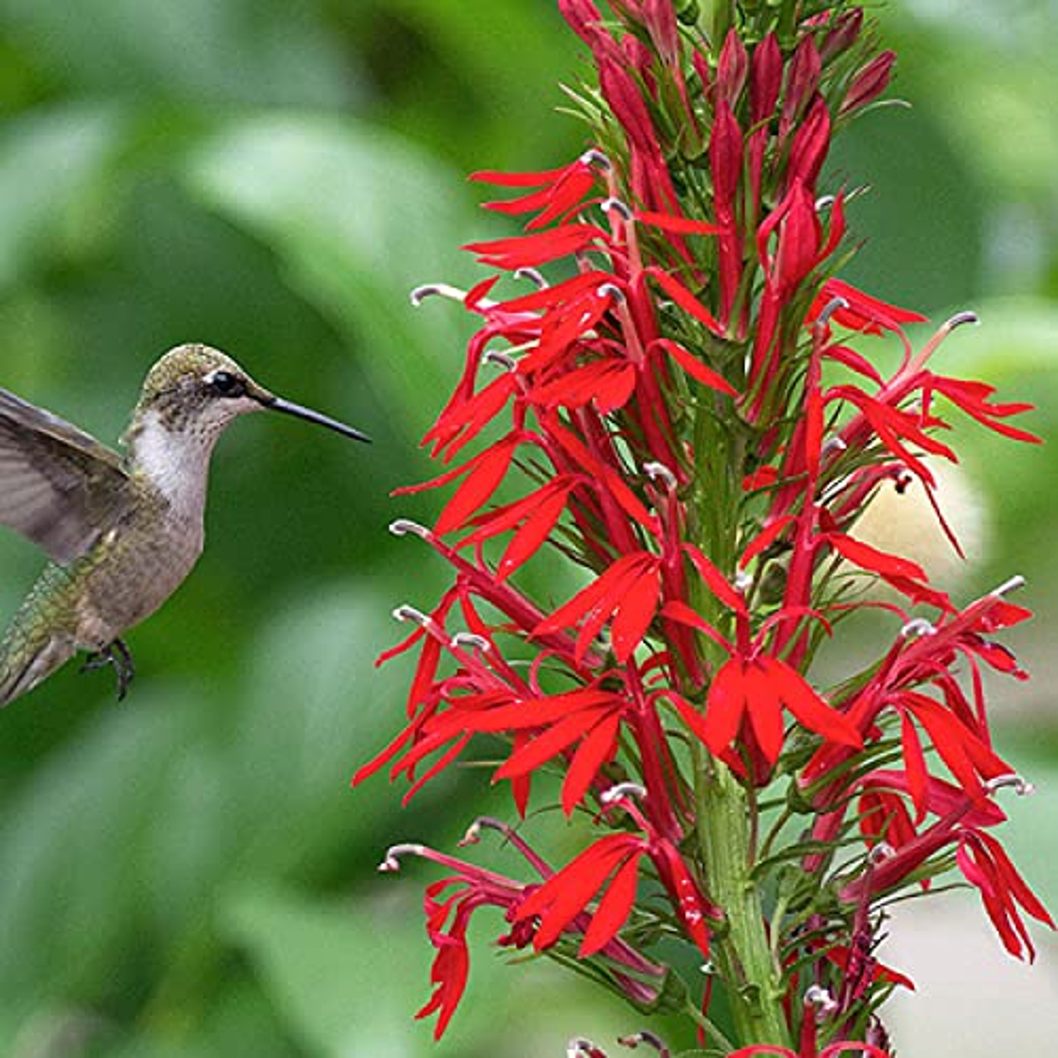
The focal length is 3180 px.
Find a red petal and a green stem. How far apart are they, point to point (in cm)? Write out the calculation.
Red petal: pixel (549, 743), depth ≈ 45.7 cm
Green stem: pixel (714, 777), depth ≈ 48.7 cm
Offset across the image ≈ 2.6 cm
Depth offset = 48.7 - 45.7 = 3.0 cm
Total distance = √(offset across the image² + depth offset²) = √(2.6² + 3.0²) = 4.0 cm
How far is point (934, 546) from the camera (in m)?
0.69
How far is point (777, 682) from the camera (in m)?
0.46
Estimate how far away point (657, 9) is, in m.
0.49
